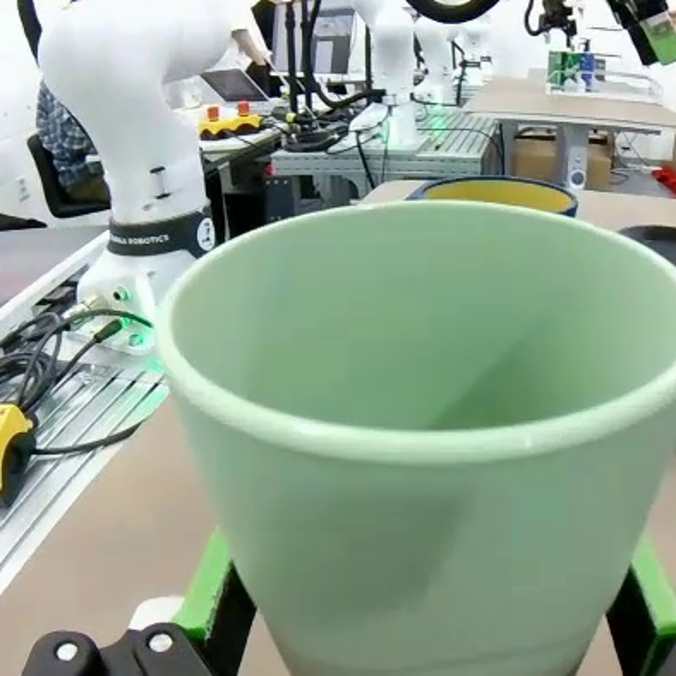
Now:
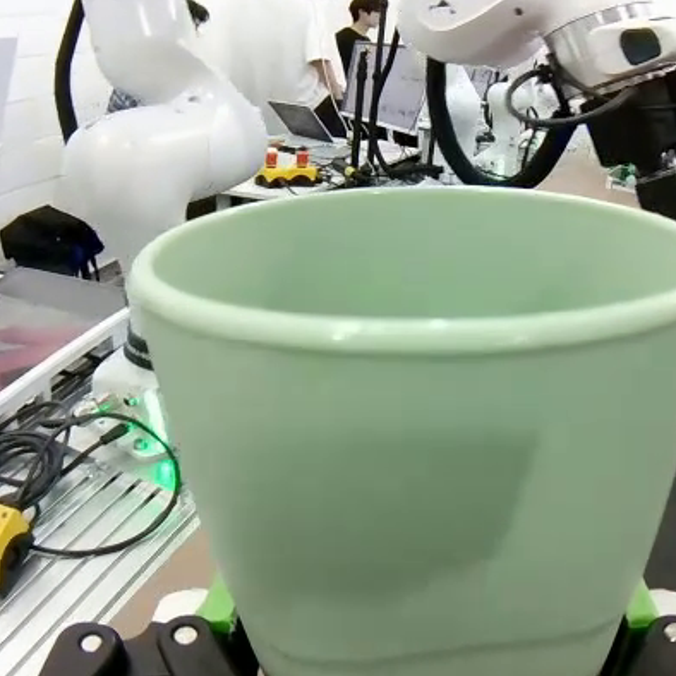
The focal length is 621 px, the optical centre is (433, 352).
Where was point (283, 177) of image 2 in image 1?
[228, 128]
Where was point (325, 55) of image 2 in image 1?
[244, 25]
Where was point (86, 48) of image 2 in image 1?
[11, 53]
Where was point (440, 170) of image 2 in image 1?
[380, 94]
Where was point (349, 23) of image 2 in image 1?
out of view
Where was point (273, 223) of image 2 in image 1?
moved
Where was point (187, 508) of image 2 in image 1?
hidden
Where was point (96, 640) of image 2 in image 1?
on the gripper
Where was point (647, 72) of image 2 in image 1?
out of view
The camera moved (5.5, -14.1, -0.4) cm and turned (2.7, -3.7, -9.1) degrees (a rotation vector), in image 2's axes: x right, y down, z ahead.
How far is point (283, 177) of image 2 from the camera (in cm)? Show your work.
In image 1: (228, 128)
Lens distortion: too large to triangulate
Depth by eye: about 172.1 cm
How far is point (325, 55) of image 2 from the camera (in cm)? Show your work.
In image 1: (244, 25)
Lens distortion: too large to triangulate
Depth by eye: about 308.8 cm
